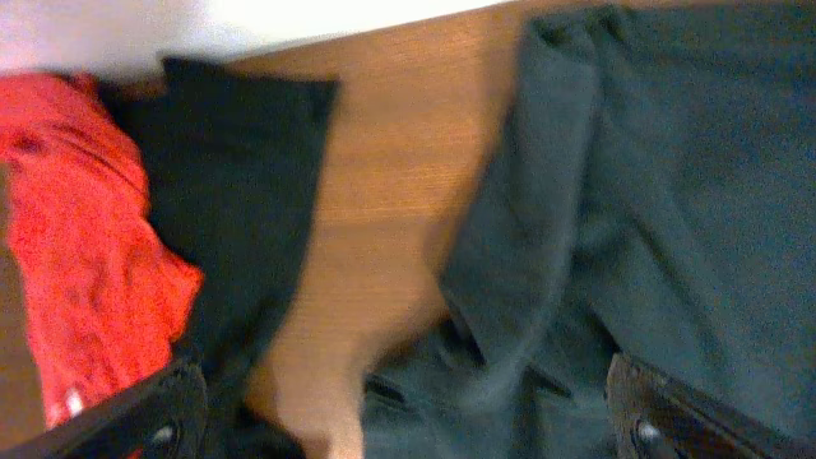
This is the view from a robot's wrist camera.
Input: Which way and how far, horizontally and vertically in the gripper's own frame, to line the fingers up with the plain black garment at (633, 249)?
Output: The in-plane displacement from the gripper axis to the plain black garment at (633, 249) amounts to 0.14 m to the right and 0.05 m down.
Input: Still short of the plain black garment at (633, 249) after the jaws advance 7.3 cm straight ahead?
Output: yes
